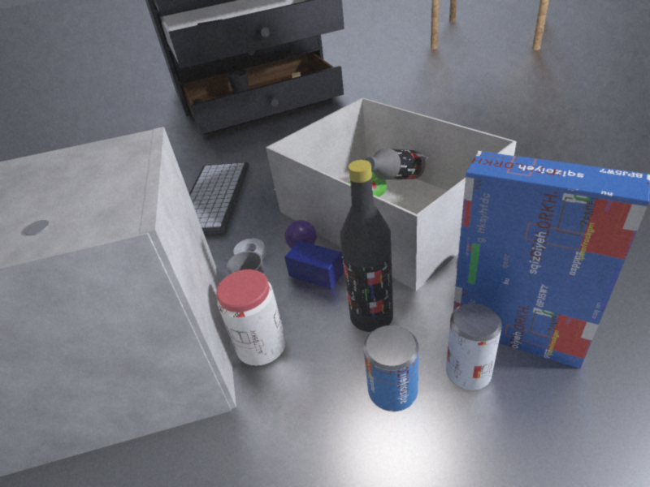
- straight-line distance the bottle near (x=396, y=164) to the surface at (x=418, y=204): 12 cm
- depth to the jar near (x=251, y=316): 66 cm
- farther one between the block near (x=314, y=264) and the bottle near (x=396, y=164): the bottle
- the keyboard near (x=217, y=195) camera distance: 113 cm
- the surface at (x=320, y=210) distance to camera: 93 cm
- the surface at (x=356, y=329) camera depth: 77 cm
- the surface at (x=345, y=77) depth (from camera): 169 cm
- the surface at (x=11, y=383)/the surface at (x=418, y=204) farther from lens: the surface at (x=418, y=204)
